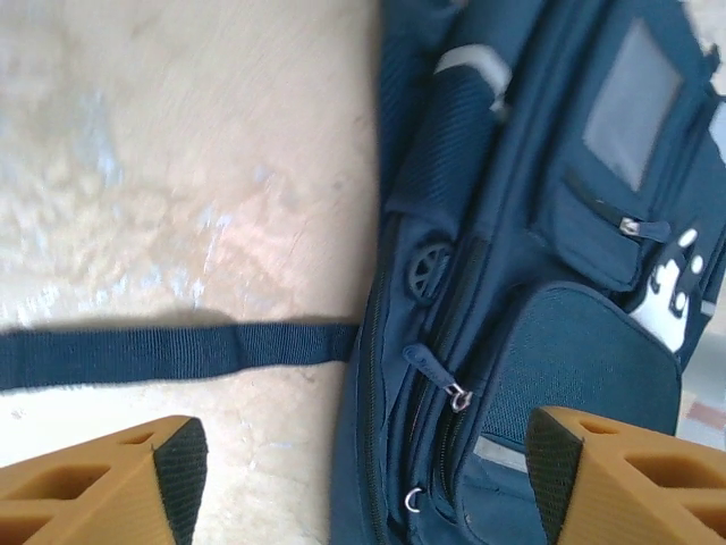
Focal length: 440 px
[request] In this photo, is the gripper on the left or the right side of the bag near (553, 256)?
[reply] left
[request] Looking at this image, would you say the zipper near (633, 227) sits within 50 centimetres of the gripper's fingertips in a direct line?
[reply] Yes.
